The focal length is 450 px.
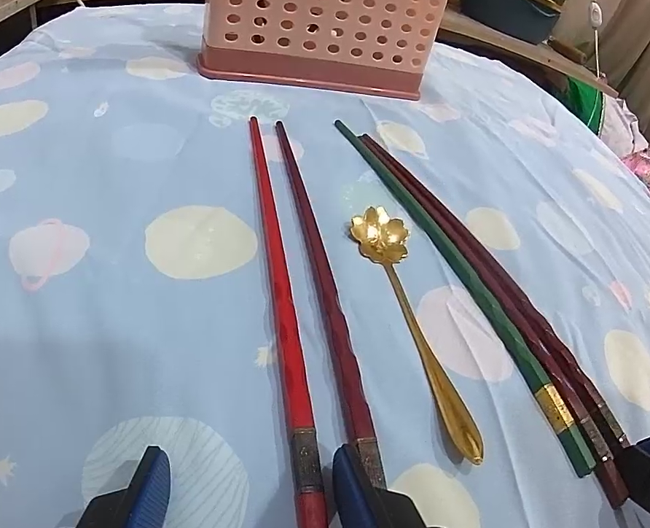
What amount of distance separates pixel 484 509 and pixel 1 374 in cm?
16.4

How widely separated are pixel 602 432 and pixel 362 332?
111 millimetres

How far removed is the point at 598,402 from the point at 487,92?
0.384 meters

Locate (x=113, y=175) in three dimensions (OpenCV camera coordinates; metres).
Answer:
(-0.101, -0.046, 0.199)

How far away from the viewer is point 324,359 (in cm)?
15.0

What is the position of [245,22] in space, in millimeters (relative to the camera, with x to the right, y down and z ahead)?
(-48, -175, 286)

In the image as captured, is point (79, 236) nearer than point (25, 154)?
Yes

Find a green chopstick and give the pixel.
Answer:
[483,295]

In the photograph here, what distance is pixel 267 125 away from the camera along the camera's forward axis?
0.857ft

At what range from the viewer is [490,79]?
1.657 feet

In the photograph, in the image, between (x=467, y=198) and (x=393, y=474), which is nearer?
(x=393, y=474)

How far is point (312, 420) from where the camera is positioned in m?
0.130

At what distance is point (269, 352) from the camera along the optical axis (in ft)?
0.481

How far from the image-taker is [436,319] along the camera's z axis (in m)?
0.176

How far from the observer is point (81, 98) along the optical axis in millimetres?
253

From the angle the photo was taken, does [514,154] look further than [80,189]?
Yes

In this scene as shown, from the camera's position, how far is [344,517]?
0.100 meters

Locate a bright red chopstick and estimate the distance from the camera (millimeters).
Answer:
(282, 318), 156 millimeters

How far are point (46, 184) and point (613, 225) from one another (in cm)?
37.2

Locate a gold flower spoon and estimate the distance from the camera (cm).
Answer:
(447, 397), 14.8 cm
